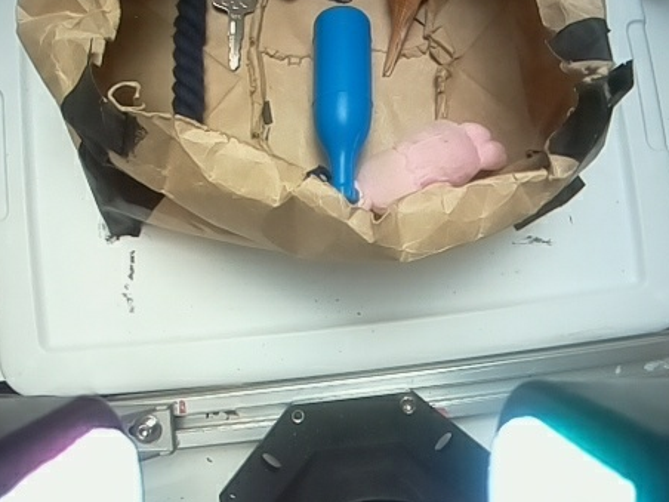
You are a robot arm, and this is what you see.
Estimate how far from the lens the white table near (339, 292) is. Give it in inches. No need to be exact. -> Close to 11 inches.
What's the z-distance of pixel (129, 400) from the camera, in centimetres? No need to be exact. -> Around 28 centimetres.
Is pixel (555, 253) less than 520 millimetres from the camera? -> Yes
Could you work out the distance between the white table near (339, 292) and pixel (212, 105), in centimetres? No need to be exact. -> The distance is about 13 centimetres.
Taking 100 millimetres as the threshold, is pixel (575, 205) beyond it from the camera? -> Yes
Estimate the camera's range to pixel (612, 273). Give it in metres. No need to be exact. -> Close to 0.30 metres.
